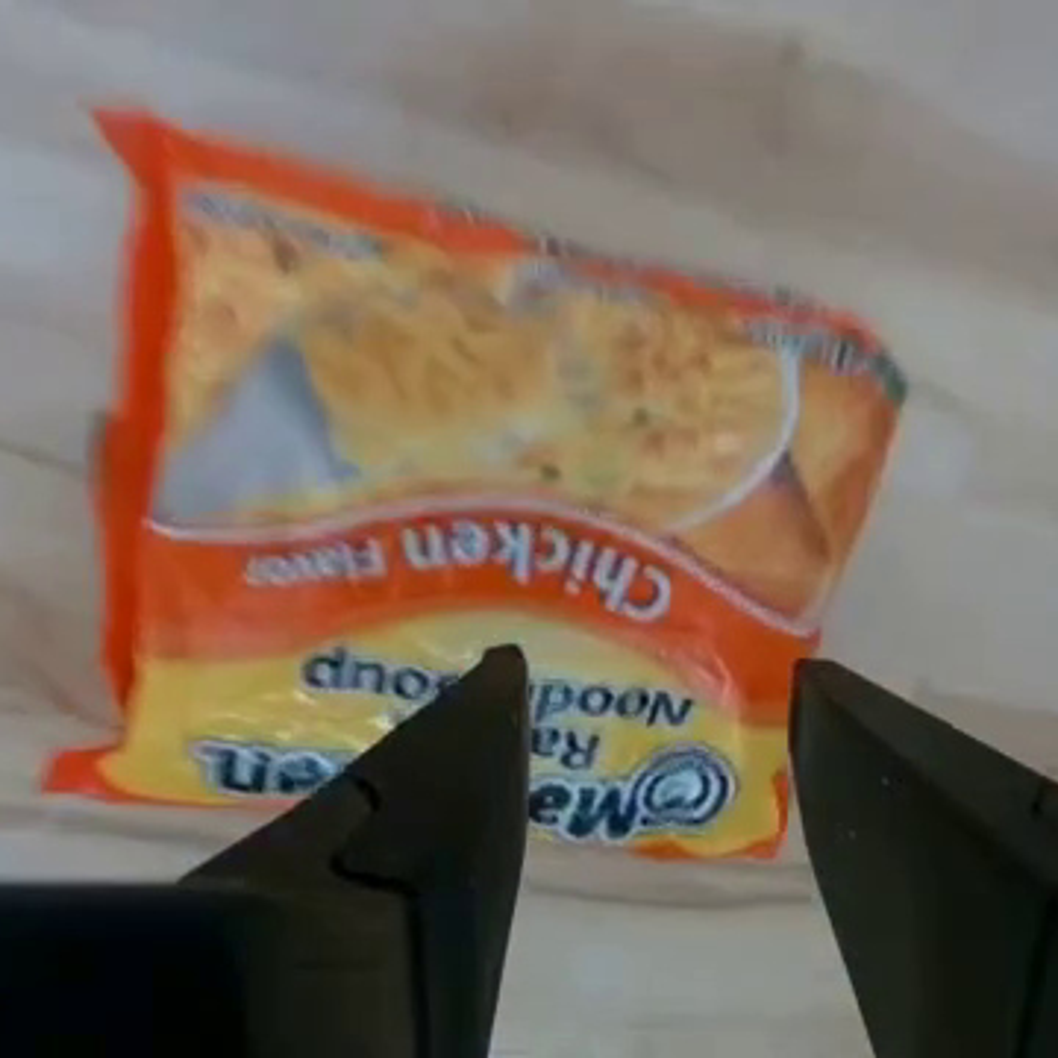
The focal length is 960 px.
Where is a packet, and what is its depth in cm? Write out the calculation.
Location: (474, 504)
Edge pixels: (106, 455), (860, 535)
Span in pixels = √((860 − 106)² + (535 − 455)²) = 758 px
Actual span ≈ 12.9 cm
Depth = focal length × actual span ÷ span in pixels = 960 × 12.9 ÷ 758 = 16.3 cm
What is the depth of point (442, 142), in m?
0.17
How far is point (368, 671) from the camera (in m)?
0.16
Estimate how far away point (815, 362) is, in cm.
16.2
